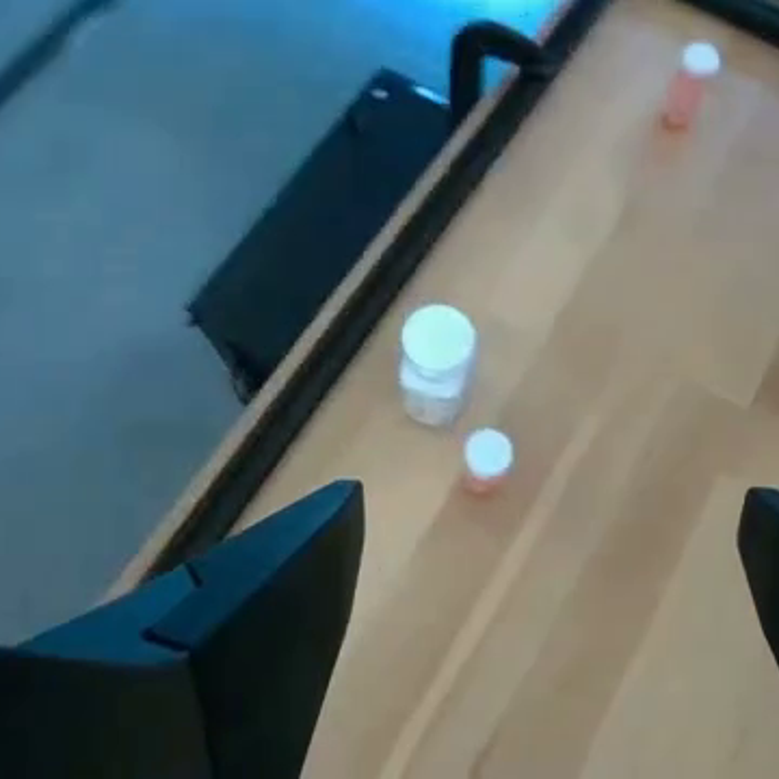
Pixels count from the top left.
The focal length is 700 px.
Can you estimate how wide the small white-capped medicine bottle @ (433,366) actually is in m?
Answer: About 0.039 metres
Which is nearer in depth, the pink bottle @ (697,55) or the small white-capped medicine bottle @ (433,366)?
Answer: The small white-capped medicine bottle
